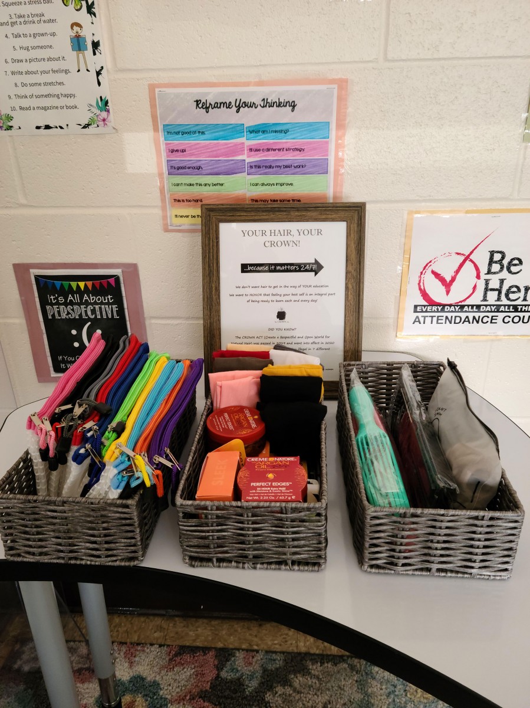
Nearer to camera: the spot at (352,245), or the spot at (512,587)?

the spot at (512,587)

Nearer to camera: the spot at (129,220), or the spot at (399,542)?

the spot at (399,542)

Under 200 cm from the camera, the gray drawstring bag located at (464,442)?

yes

